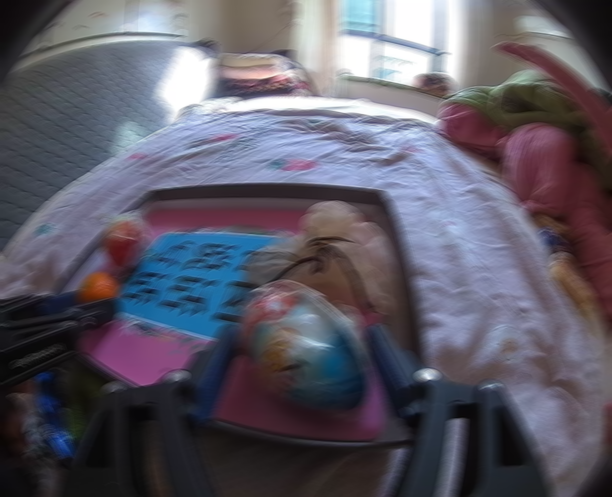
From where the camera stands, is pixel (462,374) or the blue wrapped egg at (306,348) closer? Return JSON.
{"estimate": "blue wrapped egg at (306,348)"}
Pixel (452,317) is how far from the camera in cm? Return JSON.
{"estimate_cm": 14.9}
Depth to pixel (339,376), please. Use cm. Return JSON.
{"estimate_cm": 8.2}
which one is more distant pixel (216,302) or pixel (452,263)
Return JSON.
{"estimate": "pixel (452,263)"}
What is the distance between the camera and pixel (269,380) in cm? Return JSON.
{"estimate_cm": 8.7}
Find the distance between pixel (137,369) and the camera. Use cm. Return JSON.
{"estimate_cm": 11.7}
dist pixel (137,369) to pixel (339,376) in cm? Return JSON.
{"estimate_cm": 13.3}
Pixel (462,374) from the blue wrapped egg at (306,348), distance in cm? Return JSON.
{"estimate_cm": 12.0}
